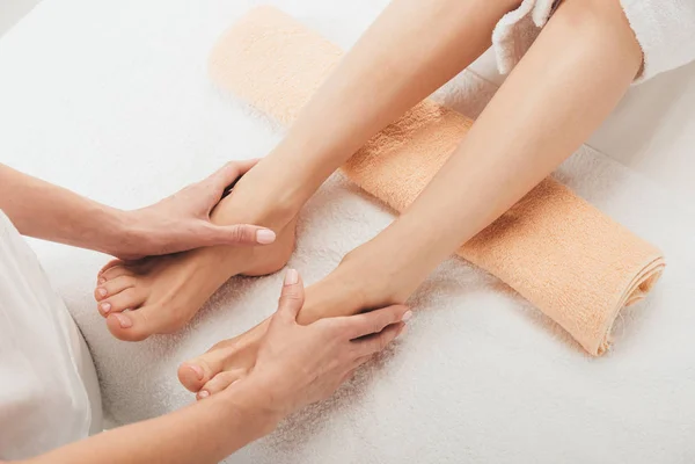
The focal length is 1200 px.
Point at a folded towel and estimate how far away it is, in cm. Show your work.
Position in the image: (416, 150)
Opposite edges: (225, 35), (631, 303)
Apparent size = √((631 - 225)² + (303 - 35)²) = 486 px
True size ≈ 47.0 cm
Depth = focal length × true size / apparent size = 1200 × 47.0 / 486 = 116.0 cm
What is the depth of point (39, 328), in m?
1.02
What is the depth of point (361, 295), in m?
1.11
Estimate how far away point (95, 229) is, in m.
1.09
